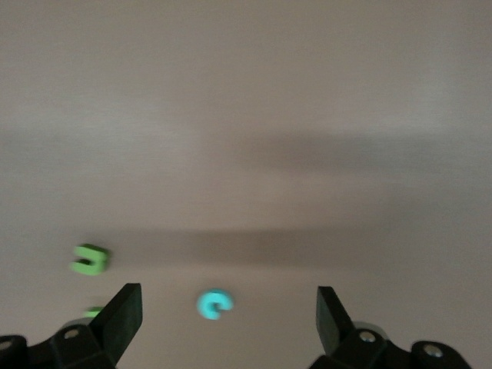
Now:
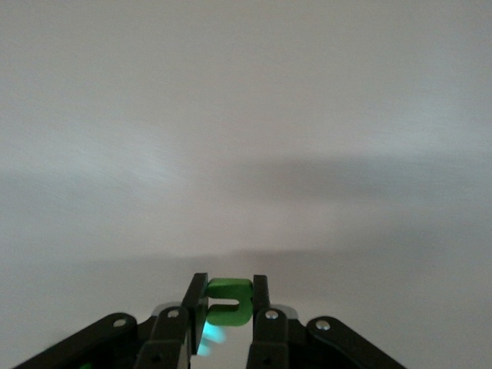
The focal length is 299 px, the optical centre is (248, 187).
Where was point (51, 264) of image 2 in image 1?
[54, 230]
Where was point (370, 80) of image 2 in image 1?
[332, 97]
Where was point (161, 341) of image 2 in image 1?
on the gripper
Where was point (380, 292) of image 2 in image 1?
[323, 272]
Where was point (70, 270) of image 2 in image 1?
[69, 236]
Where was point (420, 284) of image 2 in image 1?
[356, 268]
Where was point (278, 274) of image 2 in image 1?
[241, 252]
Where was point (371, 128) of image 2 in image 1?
[328, 138]
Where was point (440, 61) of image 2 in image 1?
[392, 86]
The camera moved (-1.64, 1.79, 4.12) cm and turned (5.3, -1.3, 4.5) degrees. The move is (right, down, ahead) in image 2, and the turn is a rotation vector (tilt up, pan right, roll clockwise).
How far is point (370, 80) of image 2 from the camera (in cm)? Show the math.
Same point in image 1: (332, 97)
Lens distortion: small
Corrected for the turn = (332, 97) rotated by (-5.3, 1.3, -4.5) degrees = (331, 120)
Shift in y = 120 - 80 = 40 px
Pixels from centre = 120 - 187 = -67 px
Depth = (focal length * move down - pixels from centre * move ahead) / shift = (299 * 1.79 - (-67) * 4.12) / 40 = (535.21 - (-276.04)) / 40 = 811.25 / 40 = 20.3 cm
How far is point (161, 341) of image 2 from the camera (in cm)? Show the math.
Same point in image 1: it moves with the camera, so can't triangulate
Depth by eye ~ 9.3 cm
